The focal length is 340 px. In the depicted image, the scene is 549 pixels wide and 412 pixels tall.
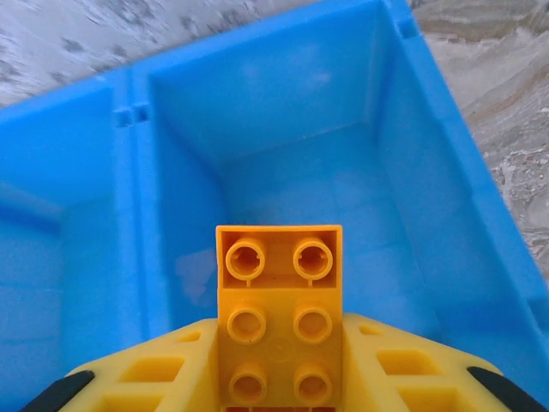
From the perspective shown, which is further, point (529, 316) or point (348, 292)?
point (348, 292)

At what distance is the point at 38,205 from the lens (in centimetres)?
28.2

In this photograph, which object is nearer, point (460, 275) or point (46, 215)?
point (460, 275)

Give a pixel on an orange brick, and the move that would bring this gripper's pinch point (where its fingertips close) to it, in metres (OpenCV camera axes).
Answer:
(279, 292), offset (0.000, -0.015, -0.013)

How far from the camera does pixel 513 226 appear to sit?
0.129 meters

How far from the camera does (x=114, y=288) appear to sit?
26.6cm

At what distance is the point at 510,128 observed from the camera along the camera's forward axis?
0.251 metres

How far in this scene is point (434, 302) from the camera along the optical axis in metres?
0.214

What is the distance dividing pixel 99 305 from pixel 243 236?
0.236m

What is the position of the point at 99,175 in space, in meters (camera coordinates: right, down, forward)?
(-0.141, -0.025, 0.268)

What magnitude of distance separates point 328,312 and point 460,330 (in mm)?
142

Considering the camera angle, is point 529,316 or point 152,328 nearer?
point 529,316

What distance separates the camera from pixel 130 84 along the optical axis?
0.185 meters

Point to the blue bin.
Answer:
[429,180]

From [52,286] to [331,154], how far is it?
25.3cm

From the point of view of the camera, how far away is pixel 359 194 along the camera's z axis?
25.2 cm

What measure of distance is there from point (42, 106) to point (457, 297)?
0.258 meters

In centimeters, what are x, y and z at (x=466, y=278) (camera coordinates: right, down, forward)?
(9.2, 3.5, 16.1)

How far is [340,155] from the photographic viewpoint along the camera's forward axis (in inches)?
10.36
